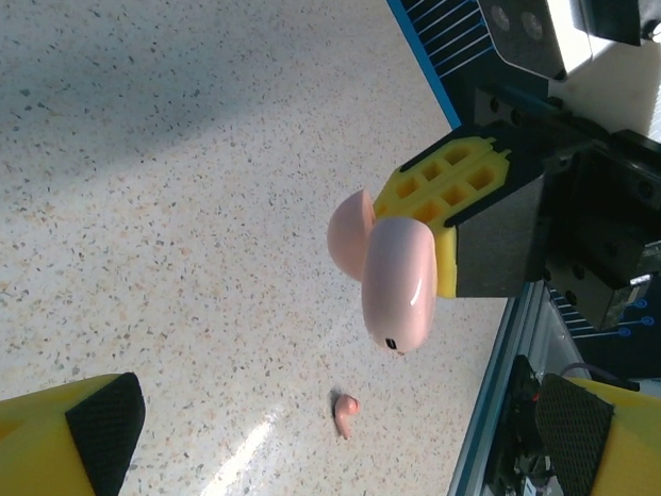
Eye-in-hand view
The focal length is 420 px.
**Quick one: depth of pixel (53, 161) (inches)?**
Roughly 8.8 in

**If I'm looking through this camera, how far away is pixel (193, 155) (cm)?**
Roughly 28.7 cm

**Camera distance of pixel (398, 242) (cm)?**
Roughly 12.3 cm

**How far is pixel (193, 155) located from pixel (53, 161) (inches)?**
Roughly 3.4 in

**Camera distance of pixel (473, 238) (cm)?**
Roughly 14.7 cm

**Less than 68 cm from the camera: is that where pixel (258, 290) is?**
Yep

